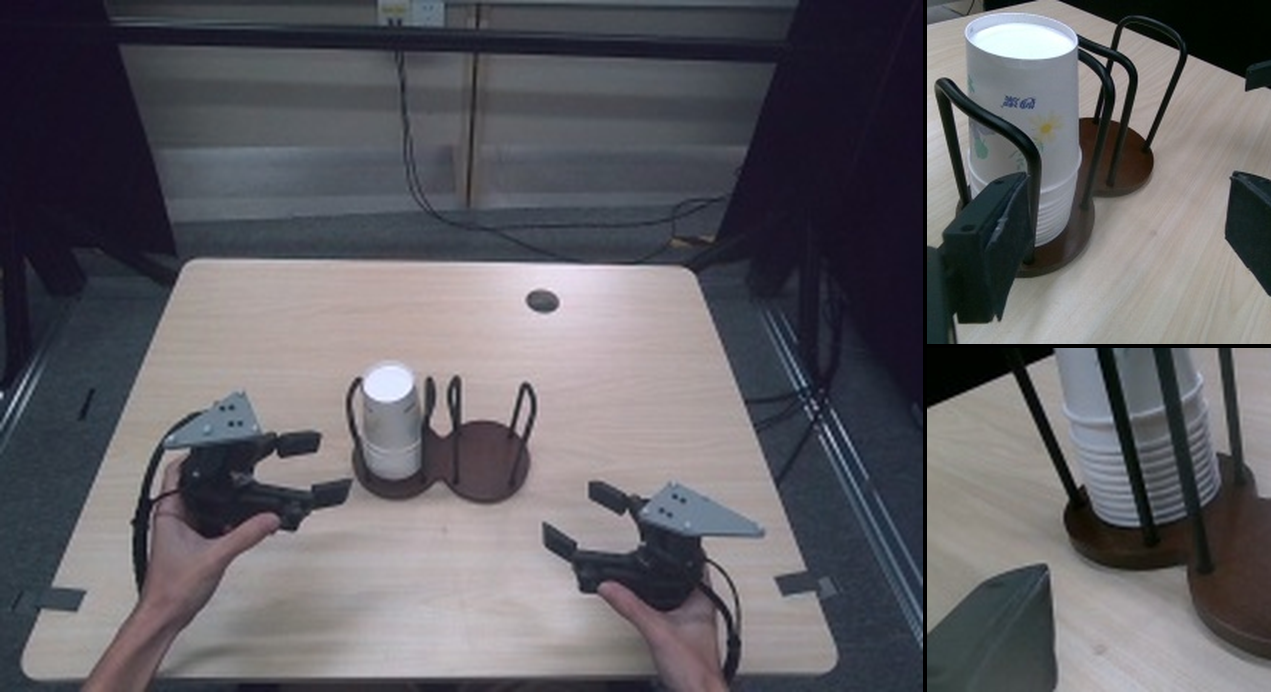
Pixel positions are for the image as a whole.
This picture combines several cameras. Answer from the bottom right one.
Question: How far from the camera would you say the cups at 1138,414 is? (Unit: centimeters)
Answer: ~26.1 centimeters

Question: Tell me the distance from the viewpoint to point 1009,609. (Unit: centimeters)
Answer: ~8.8 centimeters

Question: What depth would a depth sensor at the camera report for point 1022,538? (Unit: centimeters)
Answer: ~34.0 centimeters

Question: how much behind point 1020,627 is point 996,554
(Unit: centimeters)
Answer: ~24.5 centimeters

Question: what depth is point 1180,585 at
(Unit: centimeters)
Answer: ~26.4 centimeters

